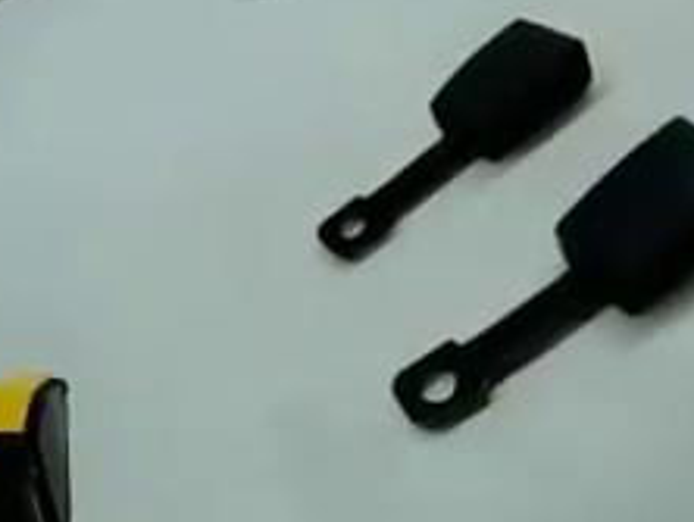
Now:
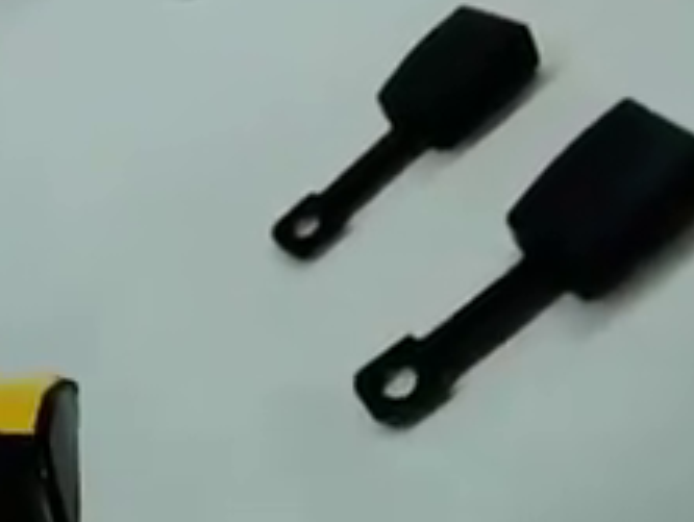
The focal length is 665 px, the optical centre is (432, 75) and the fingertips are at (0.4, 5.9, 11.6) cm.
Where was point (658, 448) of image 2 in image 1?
[692, 464]
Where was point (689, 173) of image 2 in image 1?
out of view
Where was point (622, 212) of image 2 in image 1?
[669, 230]
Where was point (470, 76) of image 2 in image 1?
[523, 89]
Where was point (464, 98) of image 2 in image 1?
[516, 110]
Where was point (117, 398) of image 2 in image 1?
[137, 391]
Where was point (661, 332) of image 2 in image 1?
out of view
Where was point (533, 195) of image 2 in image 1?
[581, 208]
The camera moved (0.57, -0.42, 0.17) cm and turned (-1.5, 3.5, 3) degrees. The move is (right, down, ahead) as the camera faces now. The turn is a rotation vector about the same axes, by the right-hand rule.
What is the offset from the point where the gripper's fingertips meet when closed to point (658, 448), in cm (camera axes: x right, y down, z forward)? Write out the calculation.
In image 1: (692, 464)
Lens distortion: too large to triangulate
Depth by eye ≈ 17.9 cm
Right of the camera ≈ 7.2 cm
Down from the camera ≈ 11.9 cm
Offset = (right, down, depth) − fingertips = (7.2, 11.9, 17.9) − (0.4, 5.9, 11.6) = (6.8, 6.0, 6.3) cm
Between the fingers? no
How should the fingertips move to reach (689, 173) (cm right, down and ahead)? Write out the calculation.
In image 1: out of view, so can't triangulate
Depth by eye ≈ 23.0 cm
Right of the camera ≈ 9.4 cm
Down from the camera ≈ 3.6 cm
Offset = (right, down, depth) − fingertips = (9.4, 3.6, 23.0) − (0.4, 5.9, 11.6) = (9.0, -2.3, 11.4) cm
Between the fingers? no
